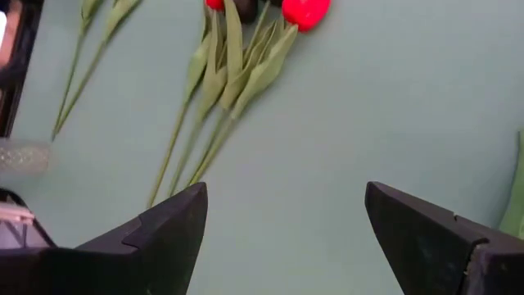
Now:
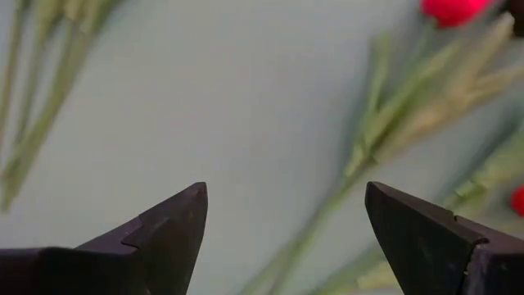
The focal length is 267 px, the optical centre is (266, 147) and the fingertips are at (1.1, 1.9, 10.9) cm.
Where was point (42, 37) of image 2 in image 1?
[199, 121]
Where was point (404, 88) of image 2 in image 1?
out of view
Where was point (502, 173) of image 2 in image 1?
out of view
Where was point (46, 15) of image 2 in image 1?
[203, 108]
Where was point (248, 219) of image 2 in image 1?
out of view
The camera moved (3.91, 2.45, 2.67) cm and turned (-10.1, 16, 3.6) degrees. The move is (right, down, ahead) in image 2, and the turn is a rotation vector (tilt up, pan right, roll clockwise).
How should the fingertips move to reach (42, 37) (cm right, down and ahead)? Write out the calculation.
Same point in image 1: (199, 121)
Lens distortion: small
With the camera's turn undone = (199, 121) rotated by (10.1, -16, -3.6) degrees = (104, 73)
Disparity in x = 104 − 42 = 62 px
Pixels from centre = 104 − 266 = -162 px
Depth = (focal length × move right − pixels from centre × move ahead) / disparity = (267 × 3.91 − (-162) × 2.67) / 62 = (1043.97 − (-432.54)) / 62 = 1476.51 / 62 = 23.8 cm
Right of the camera ≈ -20.4 cm
Down from the camera ≈ -9.9 cm
From the fingertips = (right, down, depth) − fingertips = (-20.4, -9.9, 23.8) − (1.1, 1.9, 10.9) = (-21.5, -11.8, 12.9) cm
Would closing now pinch that exact spot? no
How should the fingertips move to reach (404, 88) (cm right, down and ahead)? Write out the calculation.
Same point in image 1: out of view, so can't triangulate
Depth ≈ 17.7 cm
Right of the camera = (x − centre x) × depth / focal length = (404 − 266) × 17.7 / 267 = 9.1 cm
Down from the camera = (y − centre y) × depth / focal length = (88 − 147) × 17.7 / 267 = -3.9 cm
From the fingertips = (right, down, depth) − fingertips = (9.1, -3.9, 17.7) − (1.1, 1.9, 10.9) = (8.0, -5.8, 6.8) cm
Would closing now pinch that exact spot? no
